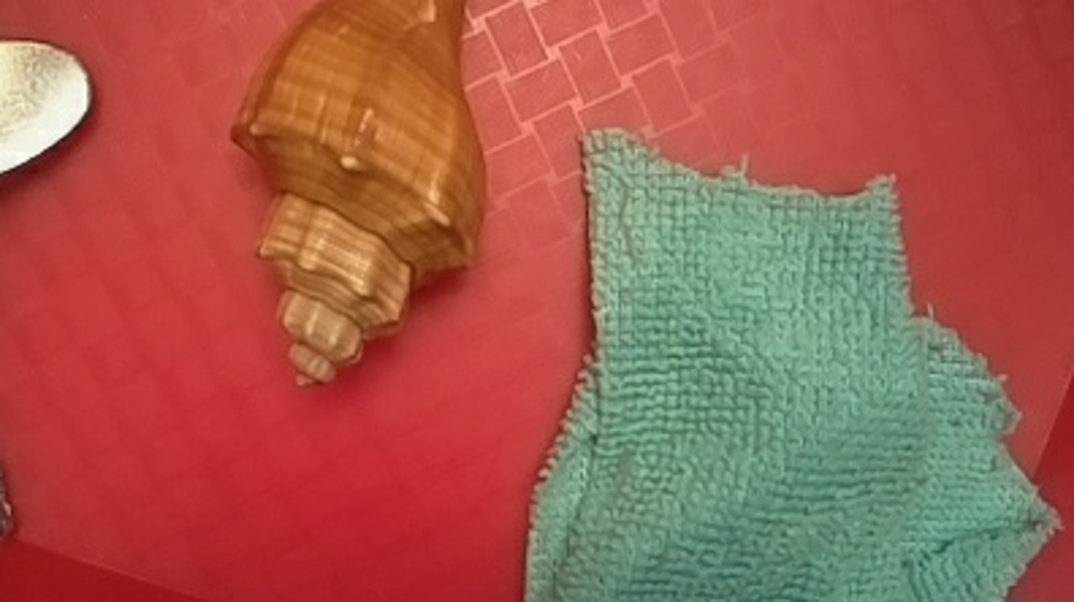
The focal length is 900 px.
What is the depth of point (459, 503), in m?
0.143
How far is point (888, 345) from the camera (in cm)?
13.9
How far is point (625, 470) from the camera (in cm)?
13.8
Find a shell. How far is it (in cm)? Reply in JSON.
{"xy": [353, 117], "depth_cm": 10.3}
